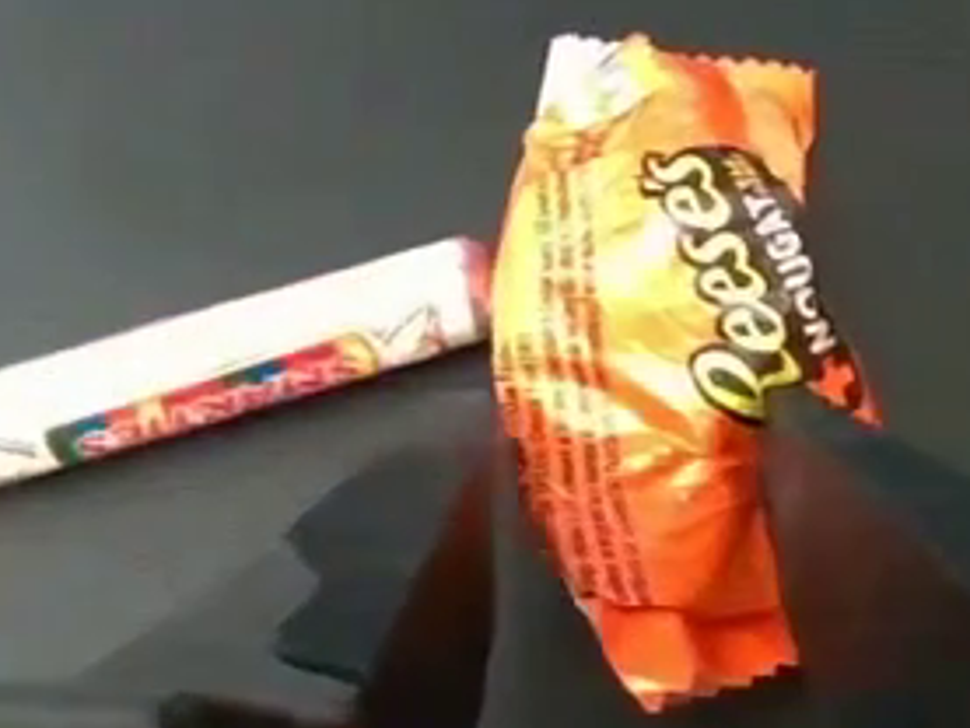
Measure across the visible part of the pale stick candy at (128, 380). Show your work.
Real span ≈ 1.3 cm
Edge pixels: (115, 336), (147, 444)
Apparent span = √((147 − 115)² + (444 − 336)²) = 113 px
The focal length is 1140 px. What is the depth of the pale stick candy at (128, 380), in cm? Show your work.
Depth = focal length × real span / apparent span = 1140 × 1.3 / 113 = 13.1 cm
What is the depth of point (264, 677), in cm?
5.8
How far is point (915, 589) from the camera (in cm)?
7.3
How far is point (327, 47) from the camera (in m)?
0.15
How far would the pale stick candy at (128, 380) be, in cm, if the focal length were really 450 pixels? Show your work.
Depth = focal length × real span / apparent span = 450 × 1.3 / 113 = 5.2 cm
